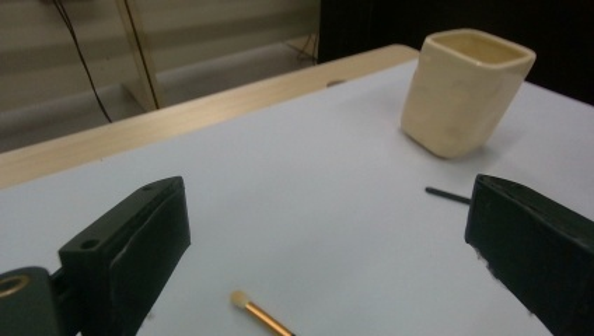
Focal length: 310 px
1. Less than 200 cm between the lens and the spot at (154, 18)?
yes
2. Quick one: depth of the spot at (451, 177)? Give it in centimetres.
31
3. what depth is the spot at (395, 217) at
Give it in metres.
0.27
